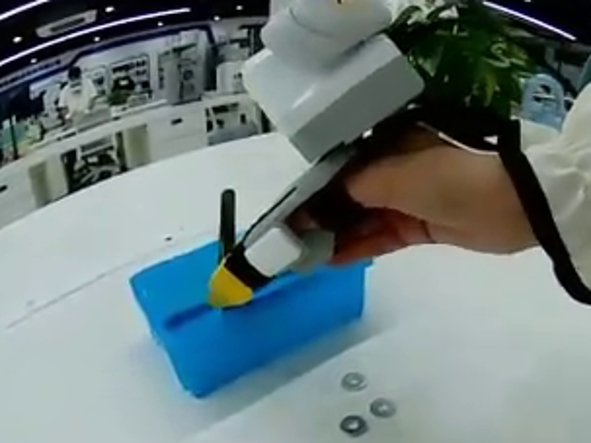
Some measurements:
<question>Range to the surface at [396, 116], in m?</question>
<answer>Around 0.19 m.</answer>
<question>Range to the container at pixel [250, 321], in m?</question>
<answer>Around 0.26 m.</answer>
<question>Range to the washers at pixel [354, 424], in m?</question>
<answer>Around 0.22 m.</answer>
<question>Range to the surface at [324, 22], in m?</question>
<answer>Around 0.16 m.</answer>
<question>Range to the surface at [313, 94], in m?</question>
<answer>Around 0.17 m.</answer>
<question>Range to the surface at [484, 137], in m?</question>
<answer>Around 0.19 m.</answer>
